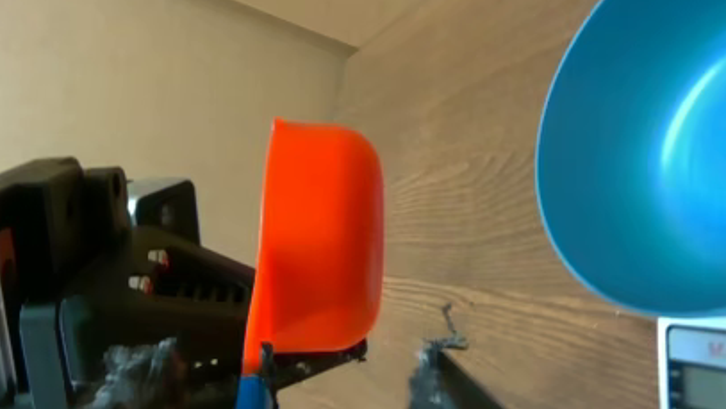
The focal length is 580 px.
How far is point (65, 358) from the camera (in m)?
0.134
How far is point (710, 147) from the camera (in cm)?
28.5
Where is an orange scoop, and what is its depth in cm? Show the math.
Location: (314, 306)
Edge pixels: (308, 351), (335, 127)
Apparent size = √((335 - 308)² + (351 - 127)²) = 226 px
Real size ≈ 5.4 cm
Depth = focal length × real size / apparent size = 580 × 5.4 / 226 = 13.9 cm
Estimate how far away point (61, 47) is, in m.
0.917
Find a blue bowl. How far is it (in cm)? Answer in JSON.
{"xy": [707, 156], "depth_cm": 28.6}
